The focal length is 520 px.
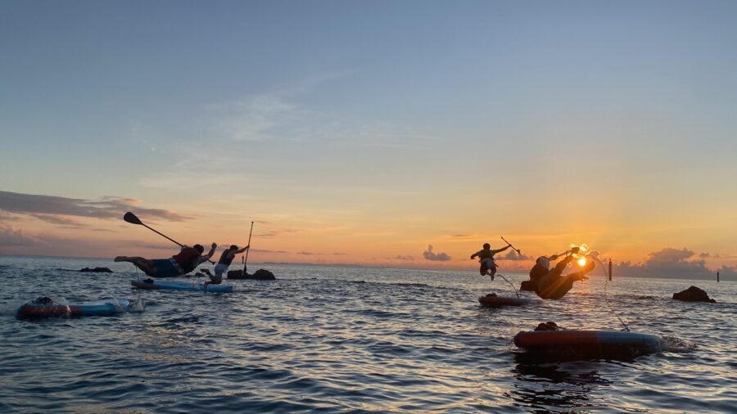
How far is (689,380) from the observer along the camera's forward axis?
1208cm

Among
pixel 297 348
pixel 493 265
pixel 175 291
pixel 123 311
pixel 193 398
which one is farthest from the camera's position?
pixel 175 291

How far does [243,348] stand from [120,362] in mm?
3436

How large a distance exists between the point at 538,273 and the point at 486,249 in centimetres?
1092

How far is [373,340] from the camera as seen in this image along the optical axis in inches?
668

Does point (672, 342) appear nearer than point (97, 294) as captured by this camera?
Yes

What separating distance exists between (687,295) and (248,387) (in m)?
50.2

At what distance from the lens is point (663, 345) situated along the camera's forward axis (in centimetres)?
1619

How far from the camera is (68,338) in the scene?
15203 millimetres

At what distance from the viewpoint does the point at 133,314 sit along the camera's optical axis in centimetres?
2130

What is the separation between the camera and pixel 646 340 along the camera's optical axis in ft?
50.0

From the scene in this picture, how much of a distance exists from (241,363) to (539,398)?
6811 millimetres

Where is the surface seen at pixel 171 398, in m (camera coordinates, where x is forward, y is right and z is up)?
(9.24, -3.51, -3.41)

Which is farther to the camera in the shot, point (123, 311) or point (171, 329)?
point (123, 311)

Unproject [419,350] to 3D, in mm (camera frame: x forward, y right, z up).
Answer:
(15172, 1498, -4207)

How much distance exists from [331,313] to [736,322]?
21.2 m

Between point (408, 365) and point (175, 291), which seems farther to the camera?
point (175, 291)

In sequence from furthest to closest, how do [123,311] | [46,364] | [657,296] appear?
[657,296], [123,311], [46,364]

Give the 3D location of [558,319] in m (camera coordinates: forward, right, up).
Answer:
(25.98, 9.54, -5.64)

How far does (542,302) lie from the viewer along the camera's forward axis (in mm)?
35969

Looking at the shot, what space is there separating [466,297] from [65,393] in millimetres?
37959

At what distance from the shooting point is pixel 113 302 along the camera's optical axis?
21.5 meters

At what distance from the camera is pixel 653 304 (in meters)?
41.4
